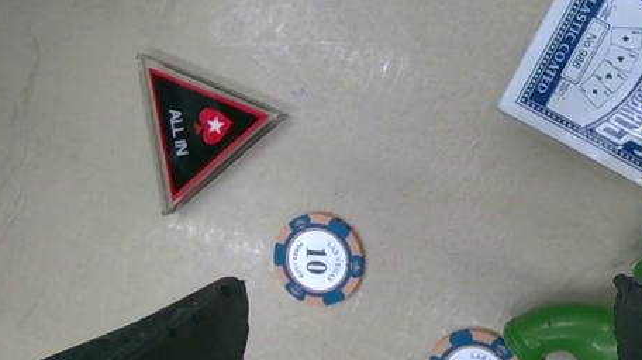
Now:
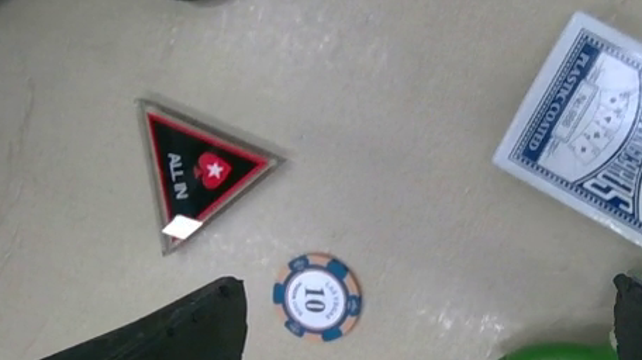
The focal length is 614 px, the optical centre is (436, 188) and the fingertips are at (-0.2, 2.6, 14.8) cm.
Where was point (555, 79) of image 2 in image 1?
[564, 18]
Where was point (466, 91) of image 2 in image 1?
[472, 38]
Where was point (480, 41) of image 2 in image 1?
out of view
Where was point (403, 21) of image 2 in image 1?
out of view
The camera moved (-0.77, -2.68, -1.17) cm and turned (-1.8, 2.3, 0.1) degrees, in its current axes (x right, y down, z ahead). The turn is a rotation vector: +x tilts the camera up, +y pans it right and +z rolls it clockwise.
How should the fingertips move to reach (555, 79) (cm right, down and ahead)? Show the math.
Same point in image 1: (564, 18)
Lens distortion: small
With the camera's turn undone = (564, 18) rotated by (1.8, -2.3, -0.1) degrees = (539, -2)
Shift in y = -2 - 79 = -81 px
Pixels from centre = -2 - 188 = -190 px
Depth = (focal length · move down - pixels from centre · move ahead) / shift = (614 · (-2.68) - (-190) · (-1.17)) / (-81) = (-1645.52 - 222.3) / (-81) = -1867.82 / (-81) = 23.1 cm
Right of the camera = (x - centre x) · depth / focal length = (555 - 436) · 23.1 / 614 = 4.5 cm
Down from the camera = (y - centre y) · depth / focal length = (79 - 188) · 23.1 / 614 = -4.1 cm
From the fingertips = (right, down, depth) - fingertips = (4.5, -4.1, 23.1) - (-0.2, 2.6, 14.8) = (4.7, -6.7, 8.3) cm
Would closing now pinch that exact spot? no
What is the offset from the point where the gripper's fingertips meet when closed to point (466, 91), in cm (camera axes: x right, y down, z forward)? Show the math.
Same point in image 1: (472, 38)
Lens distortion: small
With the camera's turn undone = (472, 38) rotated by (1.8, -2.3, -0.1) degrees = (447, 18)
Shift in y = 18 - 91 = -73 px
Pixels from centre = 18 - 188 = -170 px
Depth = (focal length · move down - pixels from centre · move ahead) / shift = (614 · (-2.68) - (-170) · (-1.17)) / (-73) = (-1645.52 - 198.9) / (-73) = -1844.42 / (-73) = 25.3 cm
Right of the camera = (x - centre x) · depth / focal length = (466 - 436) · 25.3 / 614 = 1.2 cm
Down from the camera = (y - centre y) · depth / focal length = (91 - 188) · 25.3 / 614 = -4.0 cm
From the fingertips = (right, down, depth) - fingertips = (1.2, -4.0, 25.3) - (-0.2, 2.6, 14.8) = (1.4, -6.6, 10.5) cm
Would closing now pinch that exact spot? no
